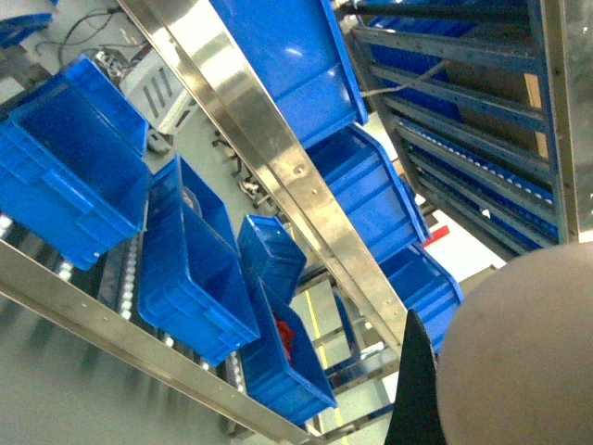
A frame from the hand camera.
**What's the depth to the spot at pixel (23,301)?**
76.7 cm

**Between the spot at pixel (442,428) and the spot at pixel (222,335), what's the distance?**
94.0 cm

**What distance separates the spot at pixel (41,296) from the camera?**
77.3 cm

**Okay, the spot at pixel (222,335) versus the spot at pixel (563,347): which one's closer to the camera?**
the spot at pixel (563,347)

